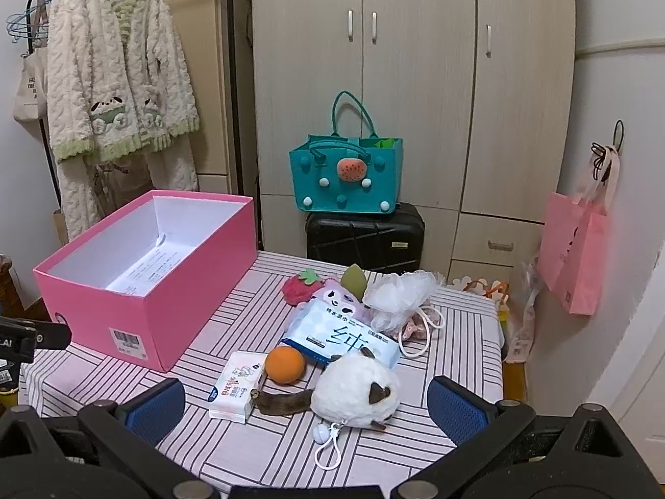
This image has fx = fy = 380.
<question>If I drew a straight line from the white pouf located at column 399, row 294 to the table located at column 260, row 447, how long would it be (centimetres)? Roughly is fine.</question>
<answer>The straight-line distance between the white pouf located at column 399, row 294 and the table located at column 260, row 447 is 22 centimetres.</answer>
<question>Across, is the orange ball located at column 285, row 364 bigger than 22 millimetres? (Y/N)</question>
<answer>Y</answer>
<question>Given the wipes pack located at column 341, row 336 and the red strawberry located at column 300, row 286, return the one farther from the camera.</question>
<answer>As for the wipes pack located at column 341, row 336 and the red strawberry located at column 300, row 286, the farther away is the red strawberry.</answer>
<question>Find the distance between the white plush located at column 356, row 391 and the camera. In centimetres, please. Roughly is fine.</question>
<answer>Along the camera's viewing axis, the white plush located at column 356, row 391 is 32 centimetres out.</answer>
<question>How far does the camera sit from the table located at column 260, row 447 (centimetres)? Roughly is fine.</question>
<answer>The distance between the lens and the table located at column 260, row 447 is 34 centimetres.</answer>
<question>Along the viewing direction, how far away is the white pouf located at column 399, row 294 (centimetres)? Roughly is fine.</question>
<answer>The distance between the lens and the white pouf located at column 399, row 294 is 42 centimetres.</answer>
